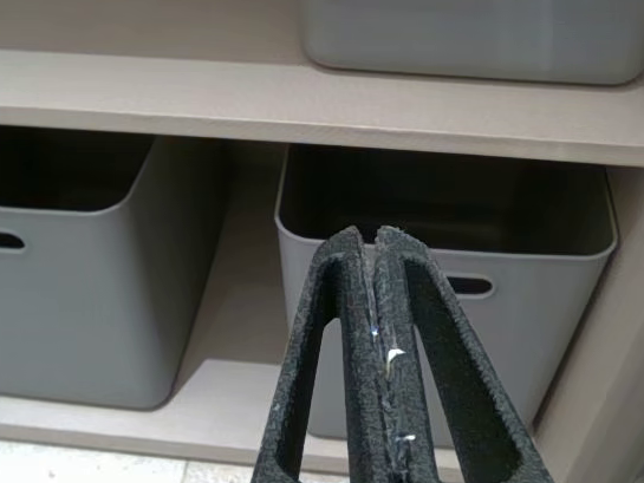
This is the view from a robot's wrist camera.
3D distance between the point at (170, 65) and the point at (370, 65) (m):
0.141
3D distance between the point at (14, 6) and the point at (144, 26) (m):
0.110
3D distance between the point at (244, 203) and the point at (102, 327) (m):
0.376
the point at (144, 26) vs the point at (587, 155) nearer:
point at (587, 155)
